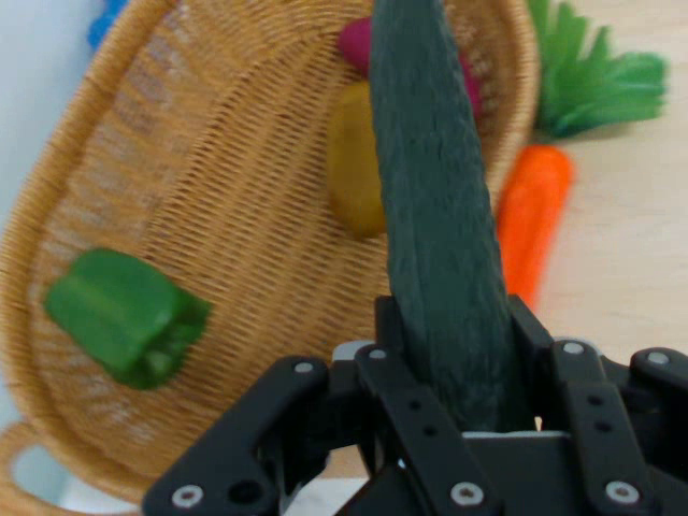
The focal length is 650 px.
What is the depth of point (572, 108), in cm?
38.6
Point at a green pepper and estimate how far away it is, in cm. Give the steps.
Location: (123, 314)
Endpoints: (62, 276), (185, 357)
Span in pixels = √((185 − 62)² + (357 − 276)²) = 147 px
Real span ≈ 8.4 cm
Distance = focal length × real span ÷ span in pixels = 650 × 8.4 ÷ 147 = 37.1 cm
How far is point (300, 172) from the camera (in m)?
0.429
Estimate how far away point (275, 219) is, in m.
0.423
